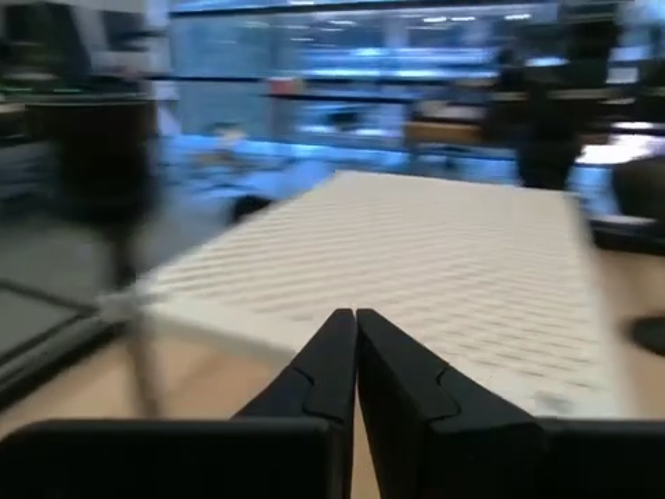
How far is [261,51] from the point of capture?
4.366 m

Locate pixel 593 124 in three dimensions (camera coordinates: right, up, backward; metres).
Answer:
(0.285, 0.137, -0.500)

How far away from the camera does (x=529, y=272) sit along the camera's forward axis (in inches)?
9.84

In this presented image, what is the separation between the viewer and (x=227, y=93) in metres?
4.593

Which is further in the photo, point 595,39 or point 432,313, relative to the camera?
point 595,39

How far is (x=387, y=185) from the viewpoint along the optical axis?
0.433m

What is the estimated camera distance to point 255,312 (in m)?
0.205

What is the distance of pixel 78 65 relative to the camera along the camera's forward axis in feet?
12.013

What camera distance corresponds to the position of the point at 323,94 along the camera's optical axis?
14.143 feet

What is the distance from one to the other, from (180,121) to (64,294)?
2.957 metres

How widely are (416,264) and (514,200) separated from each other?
0.173 meters

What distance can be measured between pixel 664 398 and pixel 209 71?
486.7 cm

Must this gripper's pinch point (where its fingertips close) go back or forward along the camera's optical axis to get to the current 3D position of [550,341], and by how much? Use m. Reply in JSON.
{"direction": "forward", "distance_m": 0.075}

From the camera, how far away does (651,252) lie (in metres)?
0.673

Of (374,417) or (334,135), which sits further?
(334,135)

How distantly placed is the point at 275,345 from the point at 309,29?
4.493m

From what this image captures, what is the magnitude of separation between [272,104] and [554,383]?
4.647 metres

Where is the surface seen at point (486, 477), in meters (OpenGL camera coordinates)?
(0.015, -0.022, -0.044)

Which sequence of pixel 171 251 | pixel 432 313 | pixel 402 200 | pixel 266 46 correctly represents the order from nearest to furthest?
pixel 432 313 → pixel 402 200 → pixel 171 251 → pixel 266 46

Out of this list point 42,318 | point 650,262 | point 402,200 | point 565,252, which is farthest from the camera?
point 42,318

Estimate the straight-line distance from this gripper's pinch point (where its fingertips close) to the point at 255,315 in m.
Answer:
0.102

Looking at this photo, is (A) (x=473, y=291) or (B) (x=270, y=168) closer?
(A) (x=473, y=291)

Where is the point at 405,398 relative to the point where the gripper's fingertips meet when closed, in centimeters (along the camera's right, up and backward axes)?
(0.5, -0.2, 4.3)

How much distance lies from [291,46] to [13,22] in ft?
7.368

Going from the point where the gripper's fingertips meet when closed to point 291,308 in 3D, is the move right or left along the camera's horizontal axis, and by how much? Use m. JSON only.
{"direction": "left", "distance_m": 0.025}

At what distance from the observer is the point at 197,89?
466.0 centimetres

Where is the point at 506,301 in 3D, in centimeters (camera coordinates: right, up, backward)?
(8.3, -2.5, -21.8)
